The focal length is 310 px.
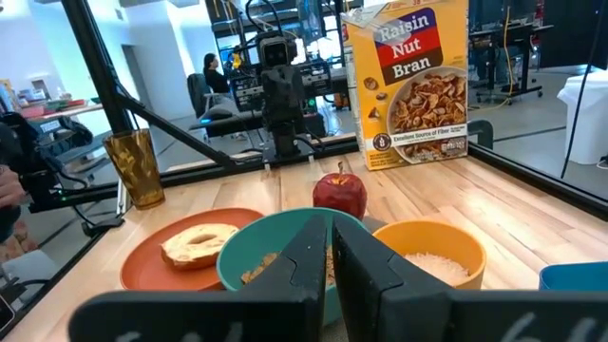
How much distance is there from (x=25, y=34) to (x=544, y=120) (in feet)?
19.322

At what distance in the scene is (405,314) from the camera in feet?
0.175

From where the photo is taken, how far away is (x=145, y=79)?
4.975m

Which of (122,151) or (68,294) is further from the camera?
(122,151)

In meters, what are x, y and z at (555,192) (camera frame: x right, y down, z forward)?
(0.359, 0.028, 0.428)

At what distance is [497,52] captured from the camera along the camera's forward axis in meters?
4.136

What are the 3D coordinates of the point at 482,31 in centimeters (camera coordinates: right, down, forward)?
(239.6, -186.8, 401.7)

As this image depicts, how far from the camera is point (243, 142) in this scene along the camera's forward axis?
122.8 centimetres

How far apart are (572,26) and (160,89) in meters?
6.068

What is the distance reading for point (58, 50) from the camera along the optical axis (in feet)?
12.126

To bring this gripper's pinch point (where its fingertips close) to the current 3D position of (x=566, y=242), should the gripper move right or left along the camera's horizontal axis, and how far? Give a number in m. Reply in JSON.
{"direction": "right", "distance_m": 0.288}

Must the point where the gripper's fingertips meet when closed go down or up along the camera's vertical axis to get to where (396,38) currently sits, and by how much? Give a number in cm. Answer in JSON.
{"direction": "up", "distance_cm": 25.8}

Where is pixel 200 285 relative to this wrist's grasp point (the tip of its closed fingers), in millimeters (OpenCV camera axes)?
(-130, 115, 252)

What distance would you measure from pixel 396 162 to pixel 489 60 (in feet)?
14.955

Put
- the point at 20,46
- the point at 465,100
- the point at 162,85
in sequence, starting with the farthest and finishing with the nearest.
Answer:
the point at 162,85 > the point at 20,46 > the point at 465,100

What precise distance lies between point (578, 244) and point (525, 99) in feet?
15.827

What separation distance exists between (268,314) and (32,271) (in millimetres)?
594

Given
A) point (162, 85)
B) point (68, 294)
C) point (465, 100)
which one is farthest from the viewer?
point (162, 85)

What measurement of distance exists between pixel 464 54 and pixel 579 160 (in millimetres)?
2488

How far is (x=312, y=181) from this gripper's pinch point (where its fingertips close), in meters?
0.520

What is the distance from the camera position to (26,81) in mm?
3612

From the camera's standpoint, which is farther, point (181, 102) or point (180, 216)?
point (181, 102)

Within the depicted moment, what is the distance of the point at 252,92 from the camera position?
57.3 cm

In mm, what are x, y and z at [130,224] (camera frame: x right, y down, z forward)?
(-328, 100, 584)

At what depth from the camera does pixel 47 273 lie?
46.7 centimetres

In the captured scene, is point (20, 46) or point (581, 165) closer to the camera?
point (581, 165)

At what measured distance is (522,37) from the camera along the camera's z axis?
3943 millimetres
